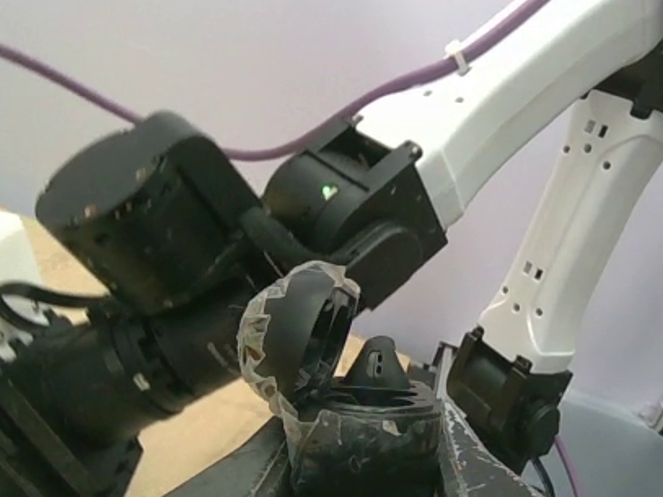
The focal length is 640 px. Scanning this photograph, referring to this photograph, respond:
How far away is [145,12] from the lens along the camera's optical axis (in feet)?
2.558

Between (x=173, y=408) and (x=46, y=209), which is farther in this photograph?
(x=173, y=408)

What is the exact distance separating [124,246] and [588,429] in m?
0.612

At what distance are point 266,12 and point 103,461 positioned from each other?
22.58 inches

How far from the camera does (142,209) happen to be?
0.780 ft

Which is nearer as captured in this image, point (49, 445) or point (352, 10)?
point (49, 445)

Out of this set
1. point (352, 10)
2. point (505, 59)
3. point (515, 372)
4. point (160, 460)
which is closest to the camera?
point (505, 59)

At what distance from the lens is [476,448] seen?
4.07 inches

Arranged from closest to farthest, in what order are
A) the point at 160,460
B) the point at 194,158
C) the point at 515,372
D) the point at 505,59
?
the point at 194,158 < the point at 505,59 < the point at 515,372 < the point at 160,460

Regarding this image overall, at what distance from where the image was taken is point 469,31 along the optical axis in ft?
2.278

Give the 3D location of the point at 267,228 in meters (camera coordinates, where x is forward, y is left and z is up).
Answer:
(0.266, 0.025, 0.007)

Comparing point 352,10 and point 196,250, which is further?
point 352,10

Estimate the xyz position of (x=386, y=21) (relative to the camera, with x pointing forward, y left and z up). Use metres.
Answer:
(0.714, -0.062, 0.245)

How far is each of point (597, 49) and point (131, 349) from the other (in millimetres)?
275

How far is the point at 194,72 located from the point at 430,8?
0.927ft

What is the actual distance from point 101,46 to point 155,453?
523 millimetres

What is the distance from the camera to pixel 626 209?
16.16 inches

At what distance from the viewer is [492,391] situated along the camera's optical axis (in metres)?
0.456

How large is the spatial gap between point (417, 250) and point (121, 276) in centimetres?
12.9

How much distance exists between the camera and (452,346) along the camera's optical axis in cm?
79.6

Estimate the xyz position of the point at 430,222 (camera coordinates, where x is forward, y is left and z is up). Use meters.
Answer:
(0.308, -0.049, 0.012)

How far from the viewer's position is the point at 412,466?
97mm

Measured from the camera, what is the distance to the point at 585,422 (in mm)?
699
